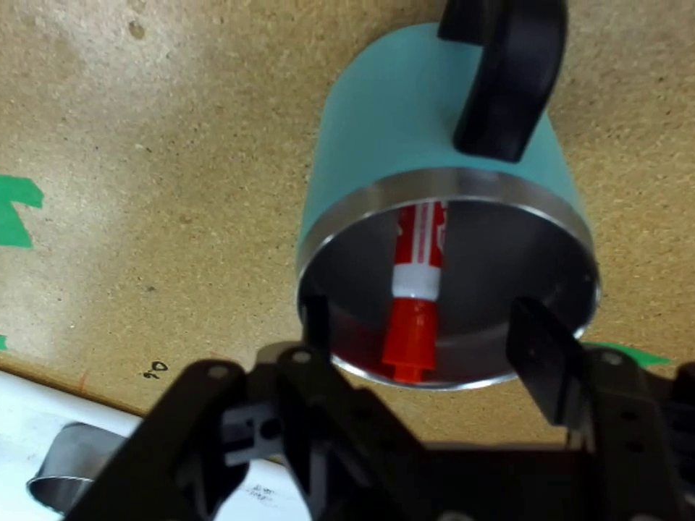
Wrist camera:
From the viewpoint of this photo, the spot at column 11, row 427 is 492 mm away.
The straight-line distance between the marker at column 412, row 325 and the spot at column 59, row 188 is 218 mm.
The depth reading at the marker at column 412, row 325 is 168 mm.
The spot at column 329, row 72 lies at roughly 225 mm from the camera.
